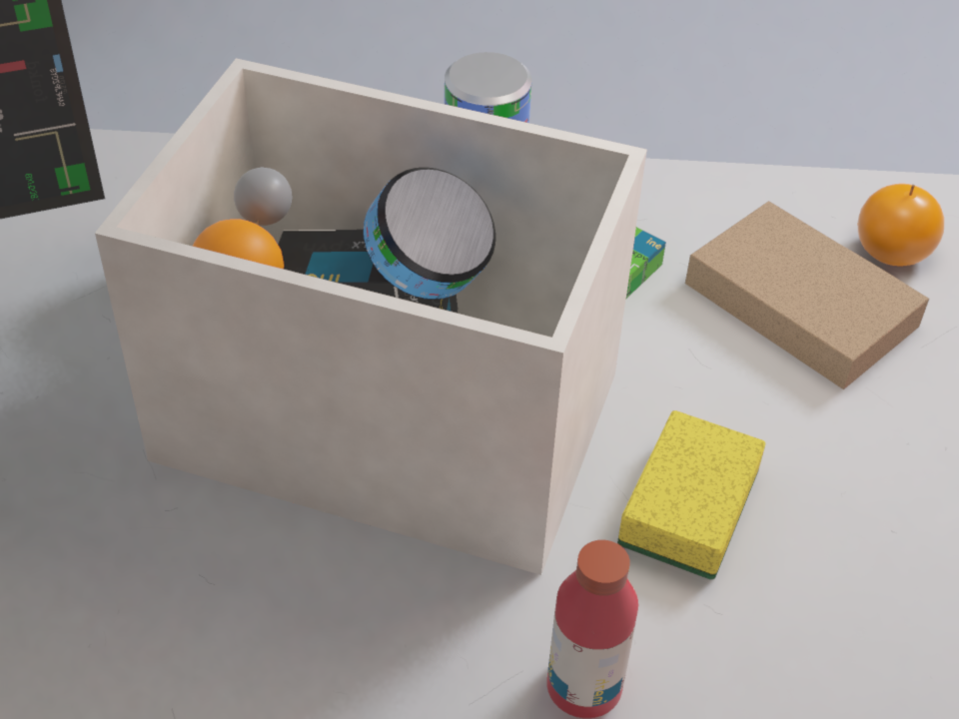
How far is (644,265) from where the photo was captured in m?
1.134

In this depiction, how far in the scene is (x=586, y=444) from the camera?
1013mm

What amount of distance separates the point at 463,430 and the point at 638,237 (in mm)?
350

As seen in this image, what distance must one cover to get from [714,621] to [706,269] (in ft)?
1.046

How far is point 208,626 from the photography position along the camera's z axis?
35.90 inches

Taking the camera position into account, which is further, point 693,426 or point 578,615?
point 693,426

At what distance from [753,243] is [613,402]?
0.196 meters

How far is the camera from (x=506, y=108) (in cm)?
114.8

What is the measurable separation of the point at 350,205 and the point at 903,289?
446 millimetres

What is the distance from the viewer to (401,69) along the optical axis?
8.448 ft

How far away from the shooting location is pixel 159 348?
2.979 ft

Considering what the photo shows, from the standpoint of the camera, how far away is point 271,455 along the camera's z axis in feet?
3.124

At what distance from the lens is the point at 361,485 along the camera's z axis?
3.092 feet

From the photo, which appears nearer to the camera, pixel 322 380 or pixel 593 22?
pixel 322 380

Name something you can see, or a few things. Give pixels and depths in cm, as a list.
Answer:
- ball [263, 196]: 93.2 cm
- sponge [691, 494]: 95.6 cm

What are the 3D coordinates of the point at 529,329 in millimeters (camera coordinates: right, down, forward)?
(39, -23, 1060)

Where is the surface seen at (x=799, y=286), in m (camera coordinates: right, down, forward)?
(0.256, -0.059, 1.105)

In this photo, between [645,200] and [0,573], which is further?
[645,200]
